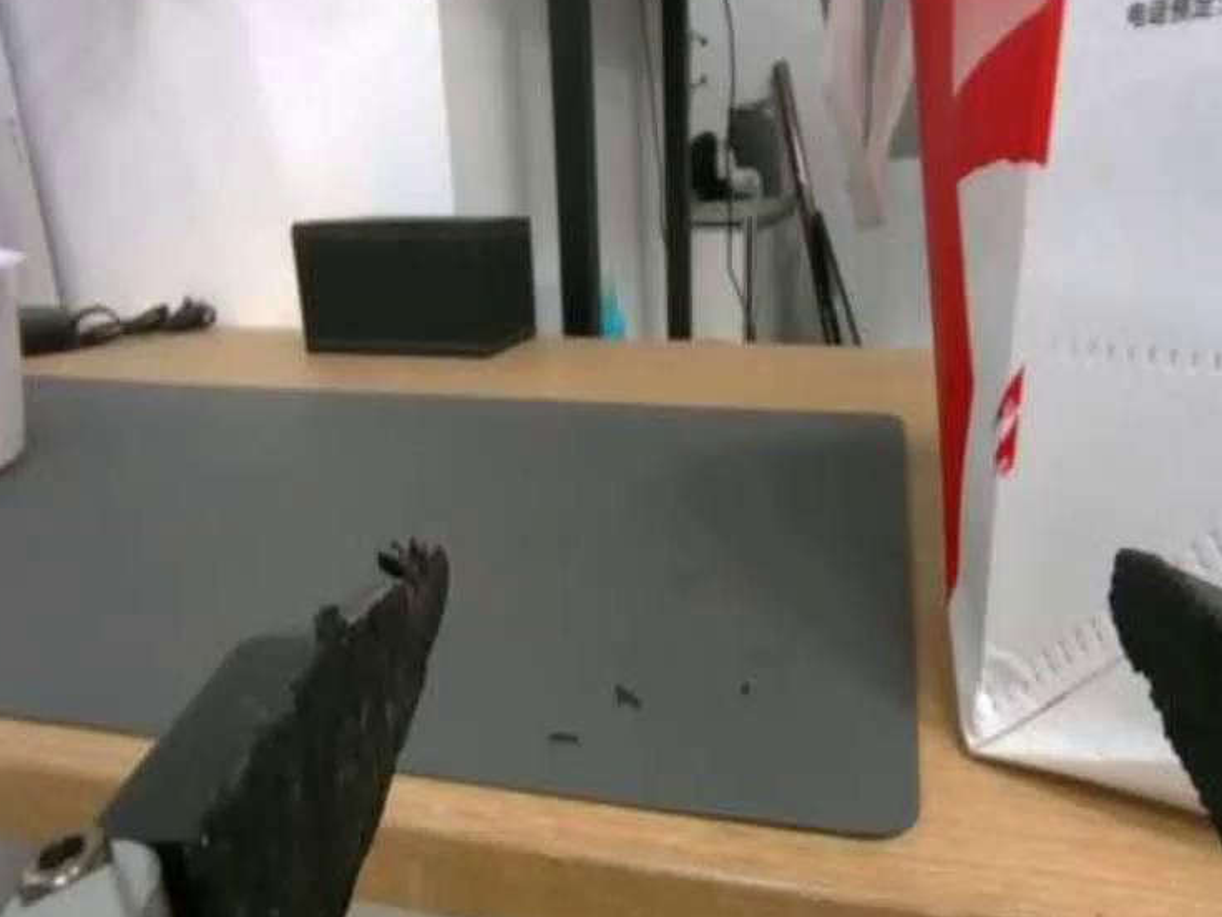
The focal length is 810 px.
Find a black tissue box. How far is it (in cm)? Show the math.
Position in the image: (394, 286)
Edges: (299, 286), (532, 286)
Apparent size = 532 - 299 = 233 px
Actual size ≈ 22.6 cm
Distance = focal length × actual size / apparent size = 810 × 22.6 / 233 = 78.6 cm
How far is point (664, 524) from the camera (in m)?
0.435
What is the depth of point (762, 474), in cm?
50.0
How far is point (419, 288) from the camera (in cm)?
78.0
